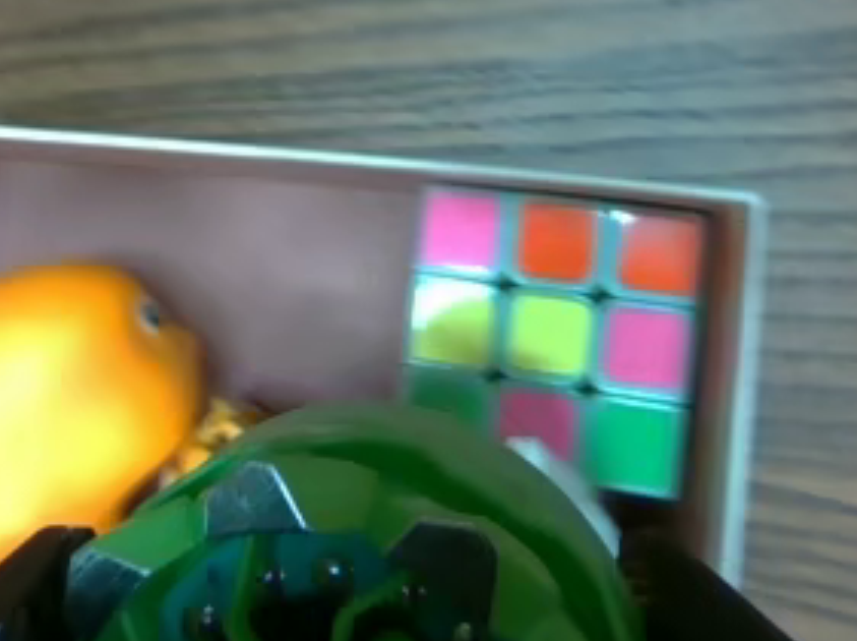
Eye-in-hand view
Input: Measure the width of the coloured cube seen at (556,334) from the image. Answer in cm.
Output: 1.6 cm
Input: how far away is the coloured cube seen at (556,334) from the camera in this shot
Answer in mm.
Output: 196 mm
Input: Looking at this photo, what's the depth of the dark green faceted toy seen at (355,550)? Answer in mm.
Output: 79 mm
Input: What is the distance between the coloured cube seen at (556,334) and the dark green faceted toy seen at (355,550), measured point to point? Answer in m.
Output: 0.123 m
